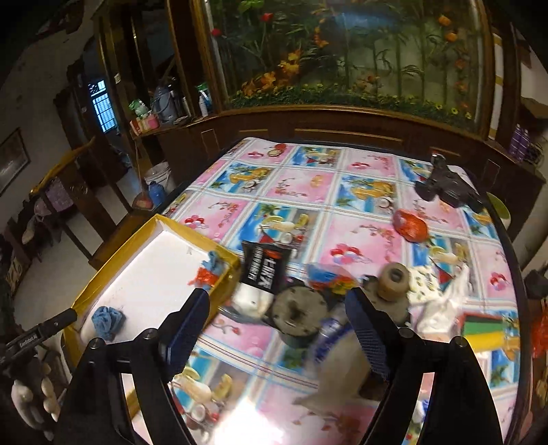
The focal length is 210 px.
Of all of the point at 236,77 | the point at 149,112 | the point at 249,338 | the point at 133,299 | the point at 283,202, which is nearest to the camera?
the point at 249,338

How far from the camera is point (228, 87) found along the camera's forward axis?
1.191m

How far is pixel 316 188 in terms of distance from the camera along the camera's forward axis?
0.430 metres

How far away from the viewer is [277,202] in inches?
16.22

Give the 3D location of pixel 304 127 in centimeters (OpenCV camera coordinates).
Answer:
(16.6, -65.0, 115.8)

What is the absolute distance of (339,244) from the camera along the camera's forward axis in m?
0.317

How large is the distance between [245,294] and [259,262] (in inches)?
1.88

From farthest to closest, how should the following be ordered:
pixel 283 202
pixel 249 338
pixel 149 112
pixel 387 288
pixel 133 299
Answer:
1. pixel 149 112
2. pixel 283 202
3. pixel 133 299
4. pixel 249 338
5. pixel 387 288

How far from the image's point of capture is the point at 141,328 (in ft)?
0.807

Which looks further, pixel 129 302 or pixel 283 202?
pixel 283 202

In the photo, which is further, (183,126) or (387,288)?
(183,126)

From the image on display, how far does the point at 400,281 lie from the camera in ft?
0.544

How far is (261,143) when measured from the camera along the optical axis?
0.627m

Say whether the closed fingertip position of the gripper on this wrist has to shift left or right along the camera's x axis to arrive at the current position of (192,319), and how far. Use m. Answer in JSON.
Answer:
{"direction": "left", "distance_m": 0.040}

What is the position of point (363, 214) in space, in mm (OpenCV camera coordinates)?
(155, -38, 358)

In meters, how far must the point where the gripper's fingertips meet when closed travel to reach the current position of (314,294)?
0.092

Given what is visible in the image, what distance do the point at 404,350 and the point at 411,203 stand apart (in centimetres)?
39.1

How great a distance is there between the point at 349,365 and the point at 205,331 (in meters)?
0.186

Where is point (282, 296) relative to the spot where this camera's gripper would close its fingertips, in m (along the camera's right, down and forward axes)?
(0.005, 0.027, 0.083)

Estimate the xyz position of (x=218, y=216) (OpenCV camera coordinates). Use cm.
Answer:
(-11.6, -3.7, 40.7)

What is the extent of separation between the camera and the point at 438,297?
20.2 centimetres

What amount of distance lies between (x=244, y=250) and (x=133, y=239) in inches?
9.15

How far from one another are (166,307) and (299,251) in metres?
0.219

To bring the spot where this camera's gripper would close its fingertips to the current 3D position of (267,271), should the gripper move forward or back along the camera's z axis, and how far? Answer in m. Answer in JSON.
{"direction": "forward", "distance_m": 0.128}

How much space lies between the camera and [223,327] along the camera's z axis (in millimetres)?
248

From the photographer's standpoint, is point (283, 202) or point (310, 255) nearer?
point (310, 255)

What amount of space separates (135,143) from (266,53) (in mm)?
1508
